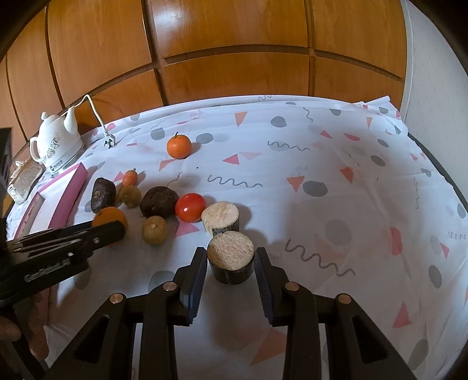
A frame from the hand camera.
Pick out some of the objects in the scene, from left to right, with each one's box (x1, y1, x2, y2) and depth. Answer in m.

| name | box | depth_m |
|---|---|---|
| orange fruit | [91, 206, 128, 232] | 0.145 |
| small brown potato | [117, 186, 142, 208] | 0.192 |
| orange fruit | [122, 169, 138, 186] | 0.223 |
| small brown potato | [142, 216, 168, 246] | 0.151 |
| orange fruit | [166, 132, 192, 159] | 0.250 |
| red tomato | [175, 193, 207, 223] | 0.168 |

